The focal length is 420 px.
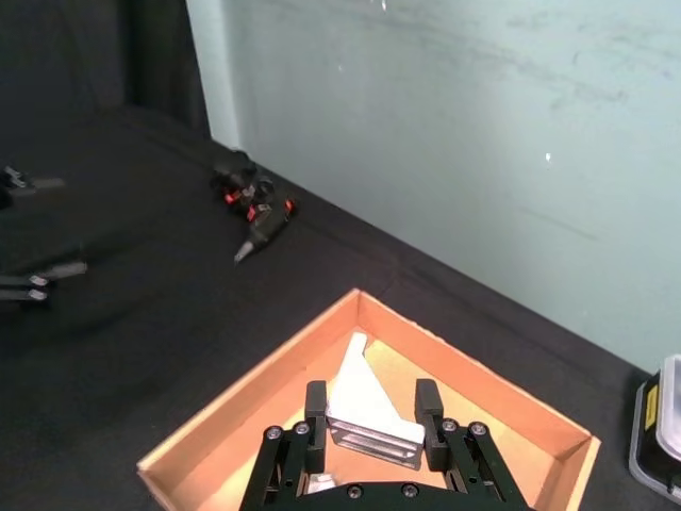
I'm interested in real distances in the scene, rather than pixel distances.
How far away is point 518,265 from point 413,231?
0.21 m

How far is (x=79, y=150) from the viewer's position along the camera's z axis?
1.915 feet

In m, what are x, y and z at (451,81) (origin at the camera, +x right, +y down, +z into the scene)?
(0.171, -0.268, 0.638)

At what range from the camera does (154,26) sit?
0.78 m

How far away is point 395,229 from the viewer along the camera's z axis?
0.86 meters

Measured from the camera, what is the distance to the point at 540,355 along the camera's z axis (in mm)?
367

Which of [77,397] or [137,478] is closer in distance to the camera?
[137,478]

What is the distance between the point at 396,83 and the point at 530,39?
0.733ft

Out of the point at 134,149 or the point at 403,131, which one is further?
the point at 403,131

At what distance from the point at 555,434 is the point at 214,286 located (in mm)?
307

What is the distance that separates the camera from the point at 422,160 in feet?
2.42

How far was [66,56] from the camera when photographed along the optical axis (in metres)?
0.68

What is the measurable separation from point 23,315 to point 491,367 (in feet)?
1.31

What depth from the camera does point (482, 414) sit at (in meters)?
0.32

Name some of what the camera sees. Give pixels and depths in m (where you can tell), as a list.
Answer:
- box floor (467, 417)
- angle iron (361, 397): 0.152 m

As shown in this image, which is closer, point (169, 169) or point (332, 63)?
point (169, 169)

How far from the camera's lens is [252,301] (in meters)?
0.39

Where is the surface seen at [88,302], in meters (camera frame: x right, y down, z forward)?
(-0.224, 0.042, 0.372)
